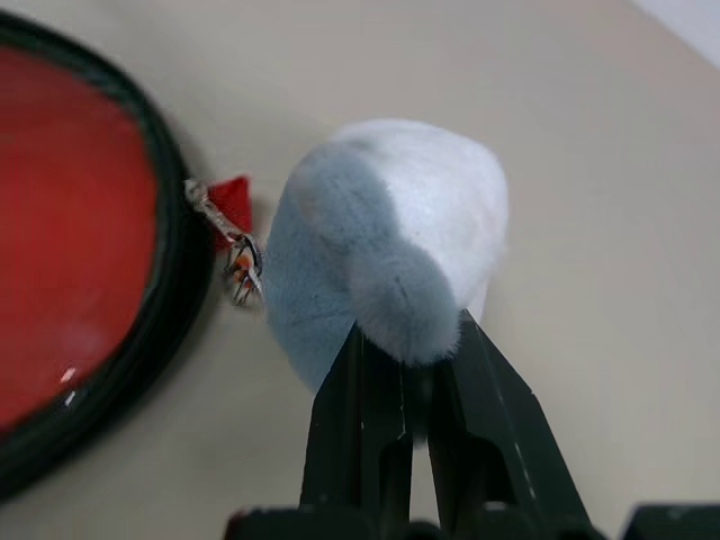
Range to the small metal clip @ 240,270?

176 mm

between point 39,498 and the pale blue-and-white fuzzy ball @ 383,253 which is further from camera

point 39,498

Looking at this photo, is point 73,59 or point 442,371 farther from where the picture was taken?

point 73,59

